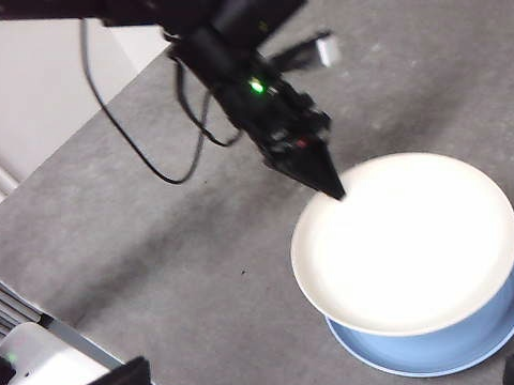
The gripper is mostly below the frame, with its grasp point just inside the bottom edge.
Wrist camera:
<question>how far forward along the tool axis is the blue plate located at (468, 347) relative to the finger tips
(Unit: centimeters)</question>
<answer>Roughly 27.2 cm.</answer>
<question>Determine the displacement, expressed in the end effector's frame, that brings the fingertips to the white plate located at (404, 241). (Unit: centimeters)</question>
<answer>Shift 7.1 cm to the right, 7.6 cm down and 31.2 cm forward.</answer>
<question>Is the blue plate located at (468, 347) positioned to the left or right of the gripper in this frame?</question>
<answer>I'm going with right.</answer>
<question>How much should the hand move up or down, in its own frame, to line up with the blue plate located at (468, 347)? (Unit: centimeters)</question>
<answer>In the gripper frame, the vertical correction needed to align with the blue plate located at (468, 347) is 16.3 cm down.</answer>
